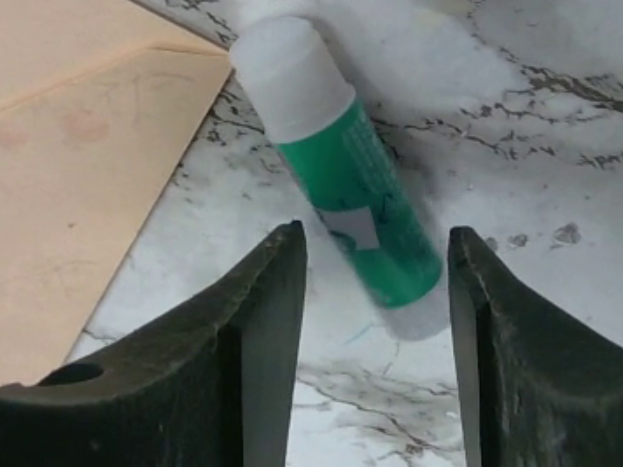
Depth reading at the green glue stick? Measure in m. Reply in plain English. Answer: Looks like 0.127 meters.
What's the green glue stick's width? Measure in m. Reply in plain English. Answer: I'd put it at 0.018 meters.
